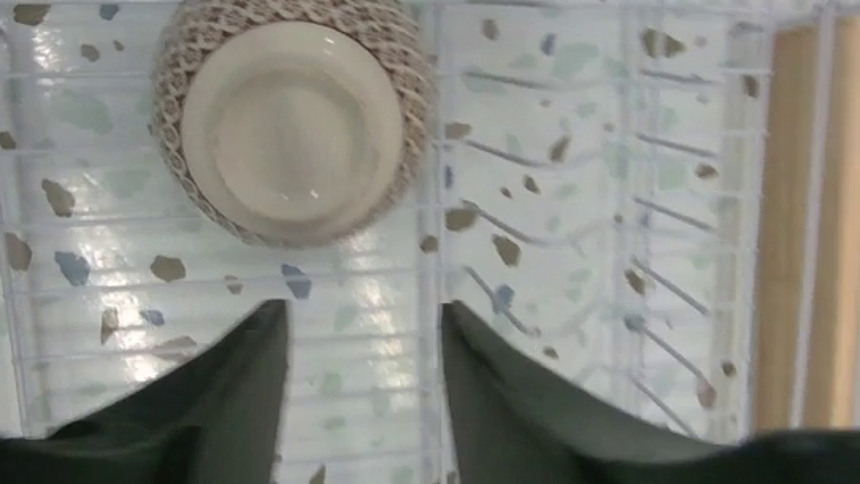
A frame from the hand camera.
Input: Gust hitting the patterned bowl seen at [294, 76] on its centre-facing side: would it move left or right in the photo?
Output: Left.
Input: Which border of the image, right or left, is farther from the dish rack seen at [586, 195]?
Output: Left.
